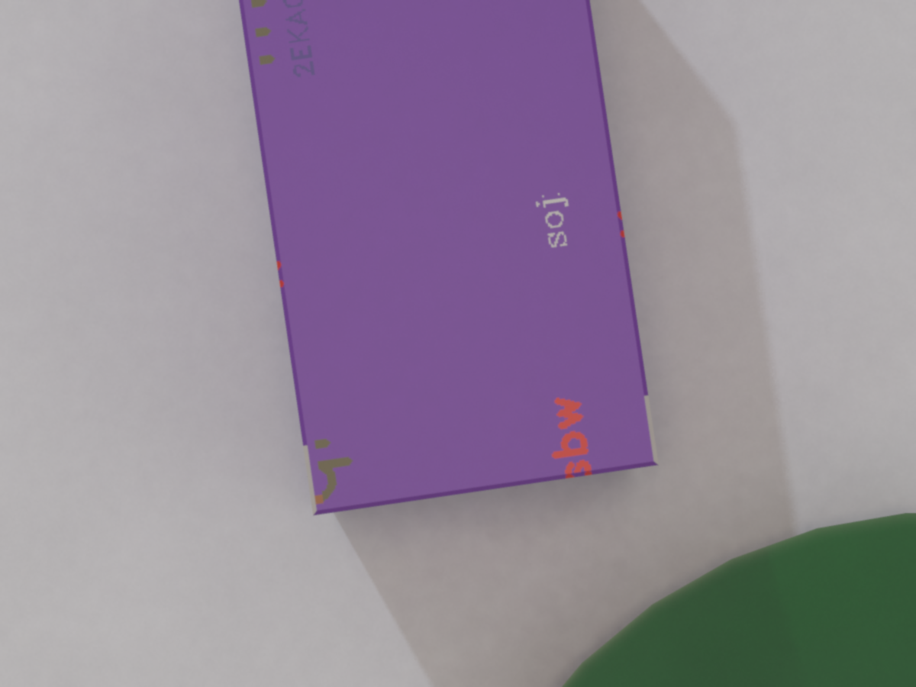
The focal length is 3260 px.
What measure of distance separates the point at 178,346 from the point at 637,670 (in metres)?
0.113

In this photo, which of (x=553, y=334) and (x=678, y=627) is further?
(x=678, y=627)

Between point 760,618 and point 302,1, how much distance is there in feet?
0.512

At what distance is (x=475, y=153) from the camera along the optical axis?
1.896 feet

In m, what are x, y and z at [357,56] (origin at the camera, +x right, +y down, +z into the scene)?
(-0.018, -0.051, 0.579)

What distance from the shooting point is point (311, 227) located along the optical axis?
0.578 meters

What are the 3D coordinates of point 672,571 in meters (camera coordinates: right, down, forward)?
(0.043, 0.046, 0.656)

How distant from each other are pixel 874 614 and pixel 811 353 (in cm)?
5.5

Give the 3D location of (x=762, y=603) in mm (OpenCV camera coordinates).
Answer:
(60, 51, 638)

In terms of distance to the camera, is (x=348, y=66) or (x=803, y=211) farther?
(x=803, y=211)

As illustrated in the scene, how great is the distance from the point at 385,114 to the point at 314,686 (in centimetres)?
13.5

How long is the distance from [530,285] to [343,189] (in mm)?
37

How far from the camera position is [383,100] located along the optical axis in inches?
22.77

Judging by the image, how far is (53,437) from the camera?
0.657 metres

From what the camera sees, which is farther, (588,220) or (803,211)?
(803,211)

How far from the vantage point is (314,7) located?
1.900 ft

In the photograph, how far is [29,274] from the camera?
25.91 inches

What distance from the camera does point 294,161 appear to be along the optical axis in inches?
22.76

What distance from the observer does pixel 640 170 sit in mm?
659

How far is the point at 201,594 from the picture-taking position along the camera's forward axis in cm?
65.6

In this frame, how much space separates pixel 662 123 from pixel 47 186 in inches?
4.91
